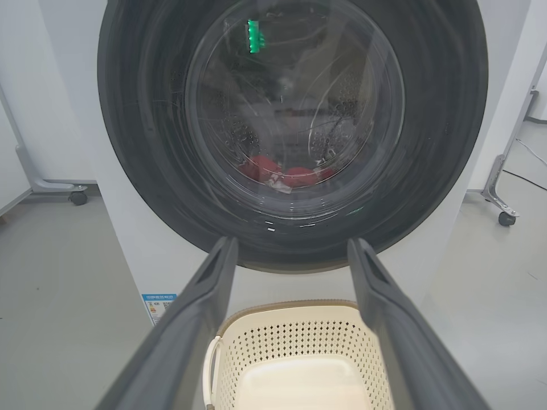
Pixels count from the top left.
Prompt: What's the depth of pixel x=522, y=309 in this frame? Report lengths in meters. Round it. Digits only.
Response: 0.60

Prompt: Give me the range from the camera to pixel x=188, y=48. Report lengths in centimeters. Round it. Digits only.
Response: 31

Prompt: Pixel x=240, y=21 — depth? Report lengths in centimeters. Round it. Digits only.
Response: 30

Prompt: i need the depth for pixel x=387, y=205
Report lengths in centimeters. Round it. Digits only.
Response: 37

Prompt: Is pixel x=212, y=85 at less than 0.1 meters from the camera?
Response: No

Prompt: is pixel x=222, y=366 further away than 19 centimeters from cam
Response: Yes

